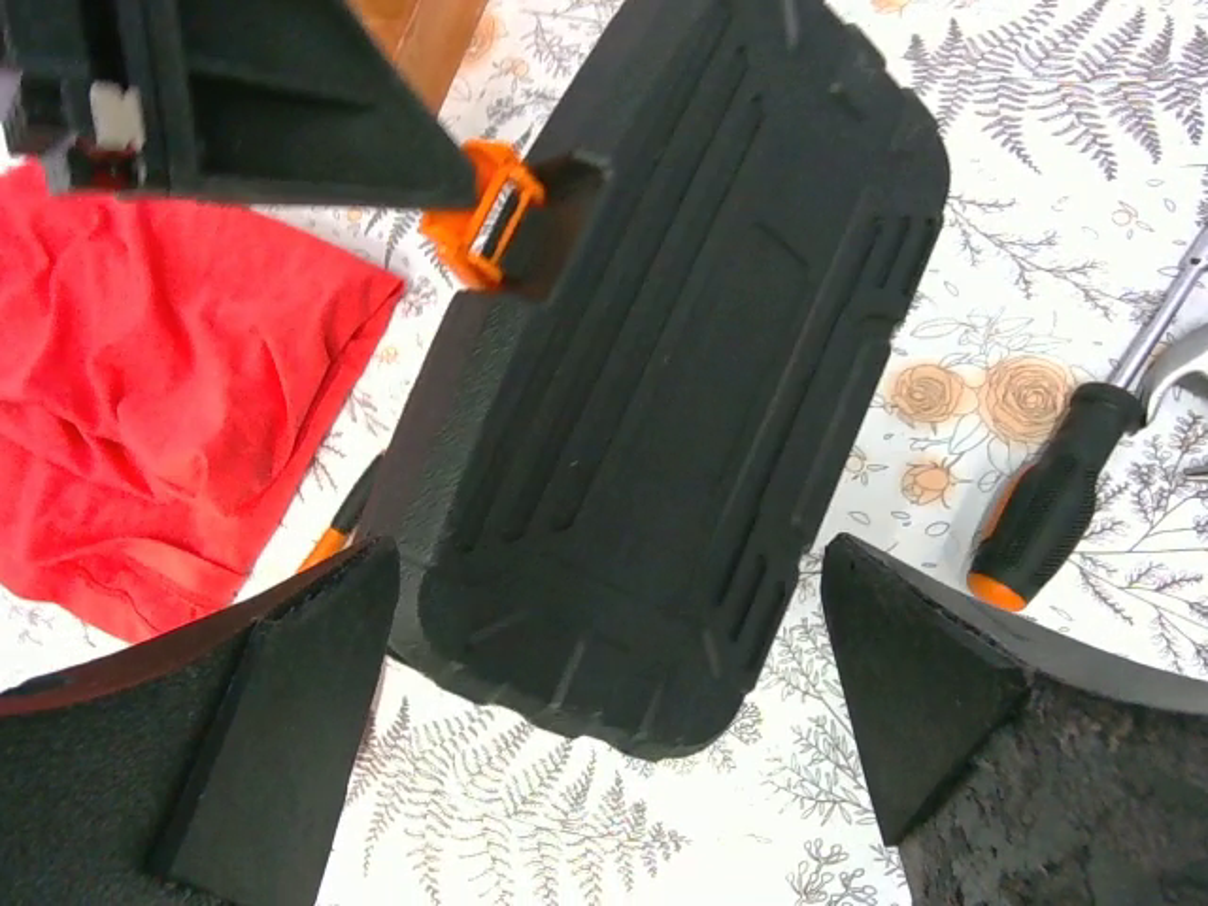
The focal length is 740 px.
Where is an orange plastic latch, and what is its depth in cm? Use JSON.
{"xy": [455, 231], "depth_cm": 20.0}
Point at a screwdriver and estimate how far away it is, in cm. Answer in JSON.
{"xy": [1042, 514], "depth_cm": 26.7}
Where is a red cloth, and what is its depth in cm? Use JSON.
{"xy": [191, 340], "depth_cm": 38.4}
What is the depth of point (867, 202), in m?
0.243
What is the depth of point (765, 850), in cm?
28.8
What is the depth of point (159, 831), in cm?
7.2
